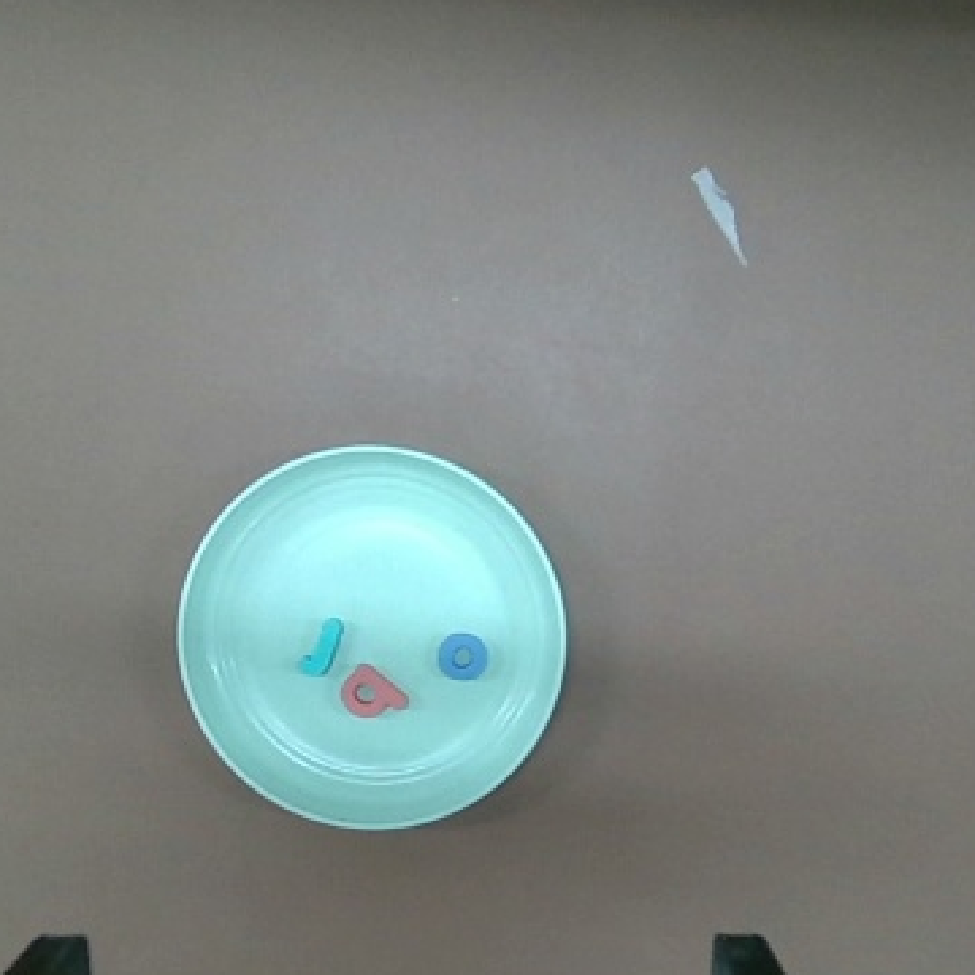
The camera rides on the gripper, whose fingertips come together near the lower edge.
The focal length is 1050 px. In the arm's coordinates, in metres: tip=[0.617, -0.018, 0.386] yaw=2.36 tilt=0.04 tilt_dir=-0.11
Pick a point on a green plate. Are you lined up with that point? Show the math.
Green plate: pixel (247, 580)
Spot straight below the gripper: (477, 594)
Gap right in the image ≈ -0.122 m
Gap up in the image ≈ 0.009 m
Image right, in the arm's axes = (cos(yaw), sin(yaw)) = (cos(2.36), sin(2.36)) = (-0.710, 0.704)
Image up, in the arm's axes = (-sin(yaw), cos(yaw)) = (-0.704, -0.710)
Move = gap right * image right + gap up * image up = -0.122 * (-0.710, 0.704) + 0.009 * (-0.704, -0.710) = (0.080, -0.092) m
Goal = tip + move = (0.617, -0.018) + (0.080, -0.092) = (0.697, -0.110) m
Distance to move = sqrt(0.080^2 + (-0.092)^2) = 0.122 m
Lined up (within 0.02 m)? 0.122 >= 0.02, so no
